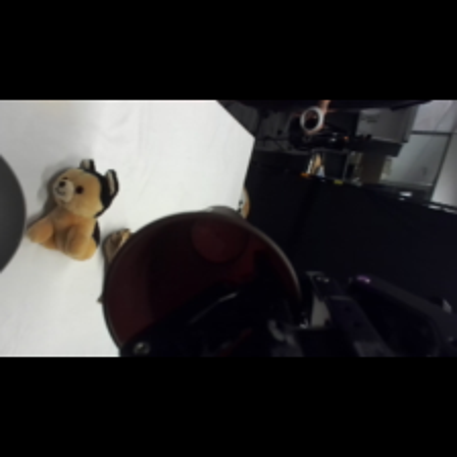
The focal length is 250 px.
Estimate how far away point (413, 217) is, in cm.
181.5
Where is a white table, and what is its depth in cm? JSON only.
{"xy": [174, 154], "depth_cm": 50.9}
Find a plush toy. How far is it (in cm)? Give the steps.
Pixel: (74, 215)
Edges: (56, 250), (95, 169)
Apparent size = √((95 - 56)² + (250 - 169)²) = 90 px
Actual size ≈ 11.4 cm
Distance = focal length × actual size / apparent size = 250 × 11.4 / 90 = 31.7 cm
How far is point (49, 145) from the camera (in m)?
0.310
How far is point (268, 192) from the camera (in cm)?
252.0
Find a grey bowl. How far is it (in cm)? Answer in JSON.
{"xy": [9, 219], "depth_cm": 24.8}
